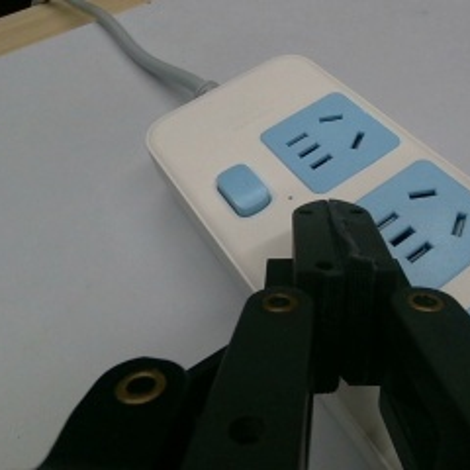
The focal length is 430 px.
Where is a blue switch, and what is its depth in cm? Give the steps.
Position in the image: (243, 190)
Edges: (228, 201), (258, 178)
Span in pixels = sqrt((258 - 228)^2 + (201 - 178)^2) = 38 px
Real span ≈ 1.1 cm
Depth = focal length * real span / span in pixels = 430 * 1.1 / 38 = 12.4 cm
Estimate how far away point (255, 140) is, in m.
0.139
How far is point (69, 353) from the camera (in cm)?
13.7
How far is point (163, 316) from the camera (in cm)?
14.0
